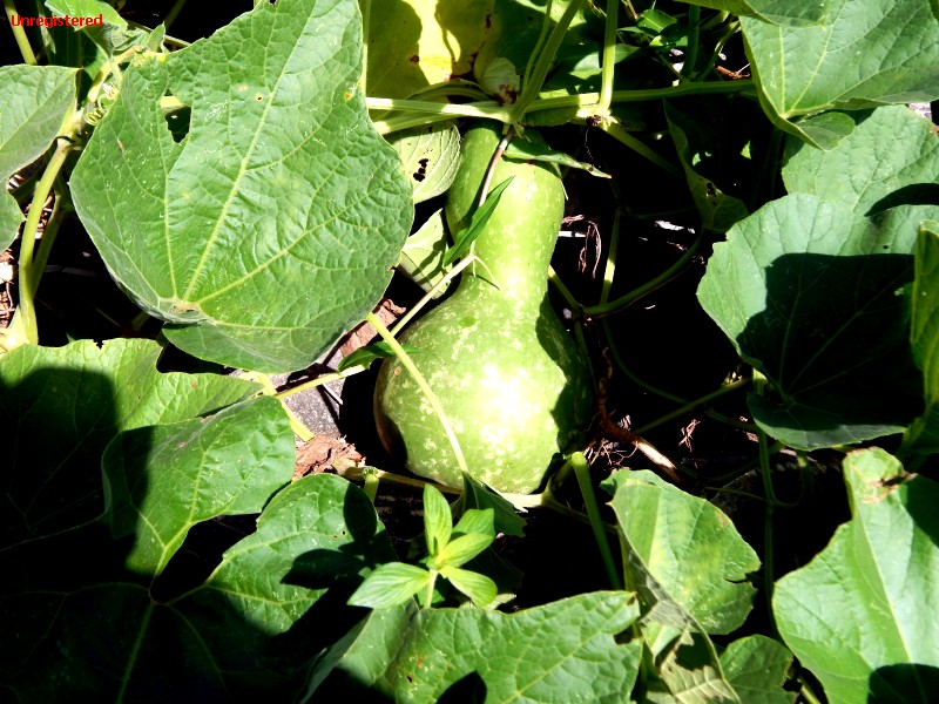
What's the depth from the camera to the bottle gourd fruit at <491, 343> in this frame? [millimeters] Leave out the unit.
909
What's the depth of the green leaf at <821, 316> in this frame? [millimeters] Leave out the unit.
803
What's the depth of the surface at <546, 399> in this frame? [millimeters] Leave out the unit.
904
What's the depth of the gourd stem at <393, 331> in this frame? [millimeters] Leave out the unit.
918
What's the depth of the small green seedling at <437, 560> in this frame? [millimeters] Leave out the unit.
717
